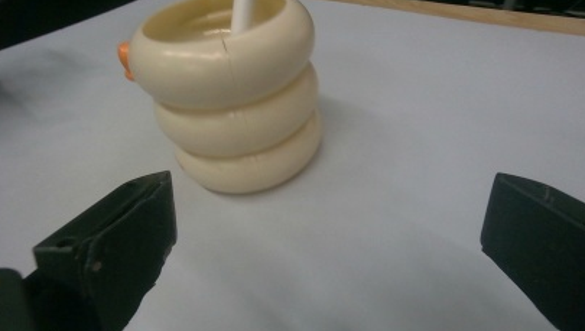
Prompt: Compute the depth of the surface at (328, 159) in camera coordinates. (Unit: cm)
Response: About 22.1 centimetres.

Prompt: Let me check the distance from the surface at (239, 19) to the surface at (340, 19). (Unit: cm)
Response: Just about 27.0 centimetres.

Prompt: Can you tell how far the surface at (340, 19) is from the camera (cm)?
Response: Estimated at 39.5 centimetres.

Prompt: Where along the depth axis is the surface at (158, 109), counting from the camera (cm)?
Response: Roughly 17.7 centimetres from the viewpoint.

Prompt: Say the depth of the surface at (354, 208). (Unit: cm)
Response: Close to 18.8 centimetres.

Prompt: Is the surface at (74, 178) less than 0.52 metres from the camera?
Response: yes

